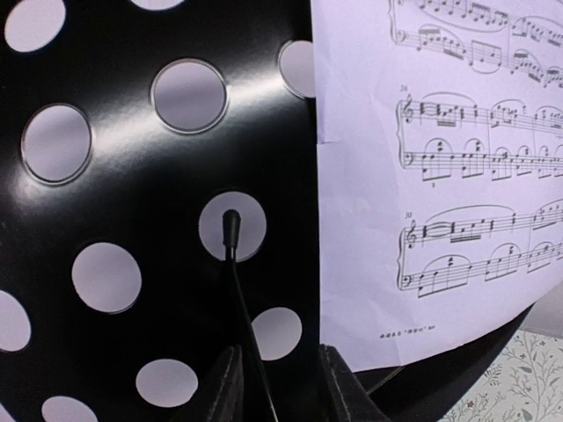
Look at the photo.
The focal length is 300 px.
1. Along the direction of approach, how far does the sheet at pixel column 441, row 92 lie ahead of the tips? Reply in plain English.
5.1 cm ahead.
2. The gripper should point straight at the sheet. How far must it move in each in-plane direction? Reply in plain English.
Needs 6.5 cm right and 8.4 cm up to point at the sheet.
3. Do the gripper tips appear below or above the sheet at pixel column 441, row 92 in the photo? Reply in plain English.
In the photo, the gripper tips are below the sheet at pixel column 441, row 92.
